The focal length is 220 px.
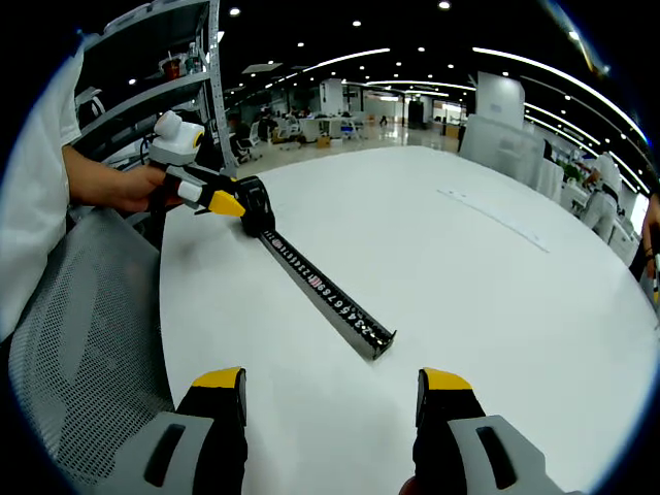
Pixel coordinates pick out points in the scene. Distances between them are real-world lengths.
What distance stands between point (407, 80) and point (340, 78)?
1.85 meters

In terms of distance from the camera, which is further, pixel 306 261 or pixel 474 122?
pixel 474 122

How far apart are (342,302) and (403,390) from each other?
0.10 meters

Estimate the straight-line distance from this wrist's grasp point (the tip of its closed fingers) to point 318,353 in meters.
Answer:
0.05

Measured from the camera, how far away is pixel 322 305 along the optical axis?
0.21m

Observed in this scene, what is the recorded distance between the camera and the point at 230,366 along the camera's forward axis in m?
0.16

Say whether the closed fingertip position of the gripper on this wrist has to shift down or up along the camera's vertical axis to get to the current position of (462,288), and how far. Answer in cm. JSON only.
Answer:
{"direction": "up", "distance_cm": 3.1}

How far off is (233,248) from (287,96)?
6.25 meters

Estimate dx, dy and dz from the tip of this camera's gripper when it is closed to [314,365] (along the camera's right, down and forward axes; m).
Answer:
(-0.020, 0.023, 0.037)

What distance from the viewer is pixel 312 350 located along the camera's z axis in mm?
174

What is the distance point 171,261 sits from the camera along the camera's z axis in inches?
11.95

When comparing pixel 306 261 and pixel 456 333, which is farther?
pixel 306 261

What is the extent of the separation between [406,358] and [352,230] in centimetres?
20.8

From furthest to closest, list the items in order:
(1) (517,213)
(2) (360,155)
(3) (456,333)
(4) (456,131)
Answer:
(4) (456,131) > (2) (360,155) > (1) (517,213) > (3) (456,333)

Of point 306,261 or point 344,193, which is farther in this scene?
point 344,193

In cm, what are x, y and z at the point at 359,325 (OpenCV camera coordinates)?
(2.2, 5.7, 18.5)

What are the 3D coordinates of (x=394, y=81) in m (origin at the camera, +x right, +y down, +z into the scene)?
(1.683, -4.968, 4.397)

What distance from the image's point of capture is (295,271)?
0.821 feet

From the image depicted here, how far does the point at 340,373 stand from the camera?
6.13 inches

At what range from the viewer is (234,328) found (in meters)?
0.20

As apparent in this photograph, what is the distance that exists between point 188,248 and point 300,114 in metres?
5.92

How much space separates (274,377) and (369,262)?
0.17m

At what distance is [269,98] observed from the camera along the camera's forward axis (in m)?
4.48

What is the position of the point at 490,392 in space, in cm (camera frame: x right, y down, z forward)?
(13.1, 11.1, 12.3)

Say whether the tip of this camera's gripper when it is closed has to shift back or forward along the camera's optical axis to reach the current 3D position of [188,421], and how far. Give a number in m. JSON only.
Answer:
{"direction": "back", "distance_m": 0.073}

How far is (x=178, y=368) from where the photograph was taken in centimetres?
15.6

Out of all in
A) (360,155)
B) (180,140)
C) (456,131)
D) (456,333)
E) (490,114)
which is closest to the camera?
(456,333)
